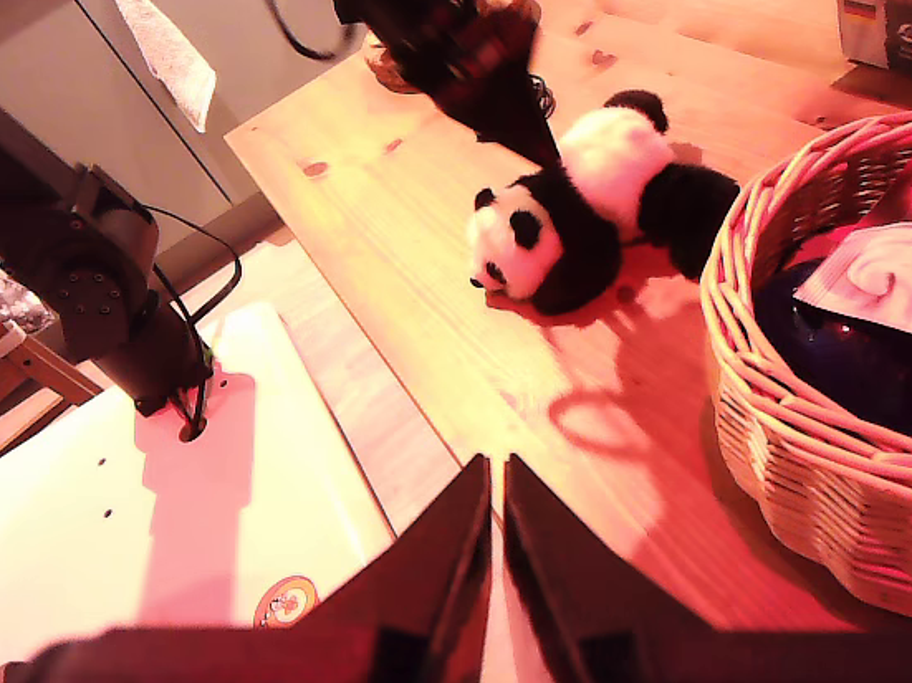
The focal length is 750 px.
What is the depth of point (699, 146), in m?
0.543
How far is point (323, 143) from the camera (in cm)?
78.1
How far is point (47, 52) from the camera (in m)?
1.480
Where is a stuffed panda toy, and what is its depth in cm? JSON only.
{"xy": [548, 234], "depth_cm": 46.2}
